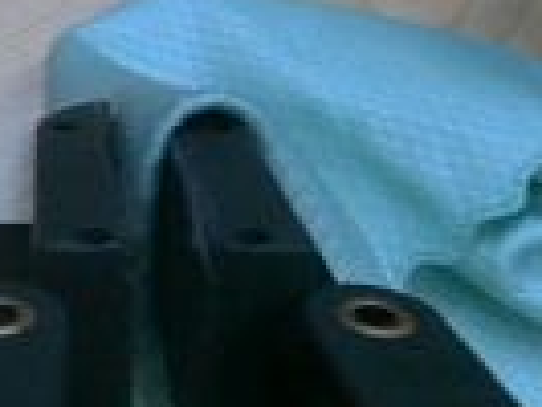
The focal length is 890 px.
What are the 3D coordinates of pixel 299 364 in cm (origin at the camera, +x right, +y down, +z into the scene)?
(0.2, 1.3, 7.8)

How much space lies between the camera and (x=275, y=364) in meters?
0.084

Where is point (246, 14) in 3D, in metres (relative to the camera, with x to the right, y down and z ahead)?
(-0.005, -0.037, 0.174)

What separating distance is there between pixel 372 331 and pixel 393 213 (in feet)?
0.307

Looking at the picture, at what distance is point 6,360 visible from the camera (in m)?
0.067

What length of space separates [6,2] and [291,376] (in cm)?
13.8

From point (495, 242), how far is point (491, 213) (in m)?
0.010

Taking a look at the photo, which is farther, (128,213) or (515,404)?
(128,213)

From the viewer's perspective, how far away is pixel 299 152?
16.5cm

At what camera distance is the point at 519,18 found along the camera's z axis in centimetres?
24.1

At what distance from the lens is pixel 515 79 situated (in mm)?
191

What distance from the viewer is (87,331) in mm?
81

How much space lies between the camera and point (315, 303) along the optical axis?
0.080m

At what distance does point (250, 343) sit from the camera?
0.277 ft

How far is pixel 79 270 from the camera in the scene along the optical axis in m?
0.081

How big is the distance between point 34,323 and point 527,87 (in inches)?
5.45

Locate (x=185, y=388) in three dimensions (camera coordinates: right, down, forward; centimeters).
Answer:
(-0.9, 1.8, 8.9)
